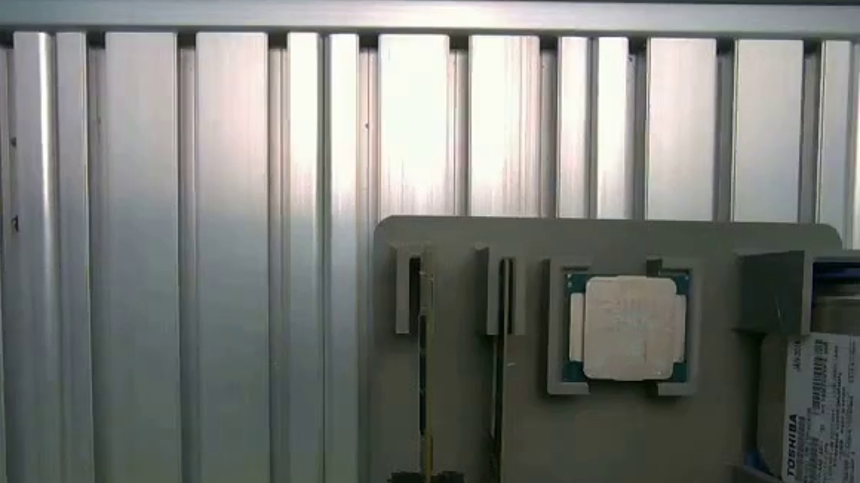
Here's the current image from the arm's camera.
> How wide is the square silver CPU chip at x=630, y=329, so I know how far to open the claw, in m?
Maybe 0.039 m.
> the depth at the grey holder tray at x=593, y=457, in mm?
255 mm.
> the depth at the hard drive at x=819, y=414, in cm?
I'd say 21.5 cm.
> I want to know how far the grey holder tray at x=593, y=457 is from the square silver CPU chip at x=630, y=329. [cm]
Just about 5.9 cm.
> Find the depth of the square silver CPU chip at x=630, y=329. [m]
Looks like 0.241 m.
